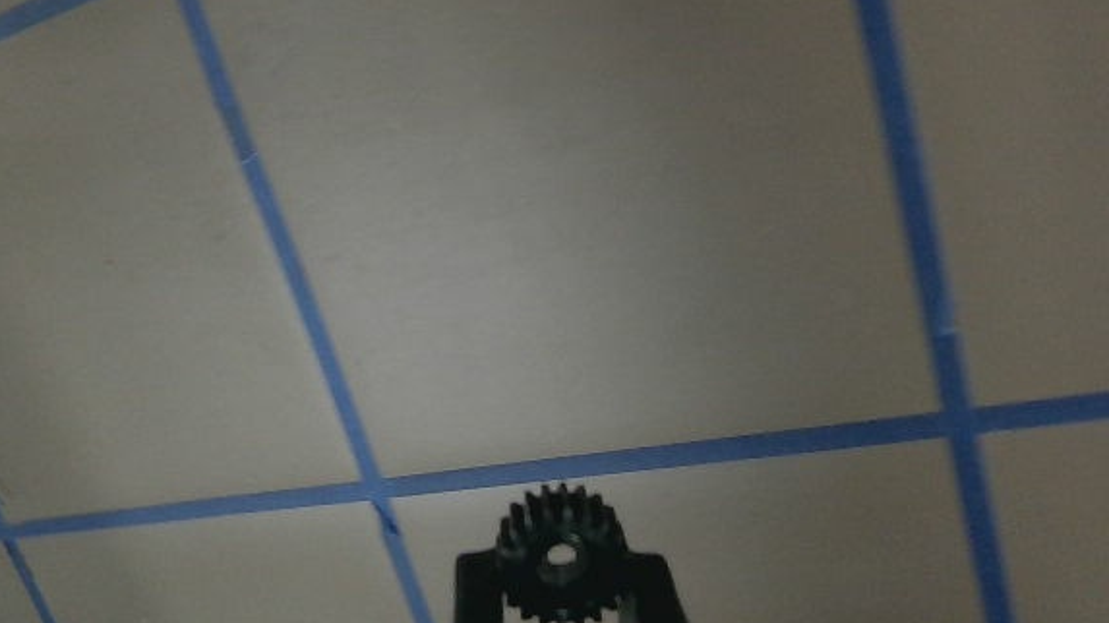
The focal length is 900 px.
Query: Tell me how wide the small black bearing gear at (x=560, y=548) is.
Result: 2.2 cm
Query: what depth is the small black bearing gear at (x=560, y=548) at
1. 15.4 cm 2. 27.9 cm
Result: 1. 15.4 cm
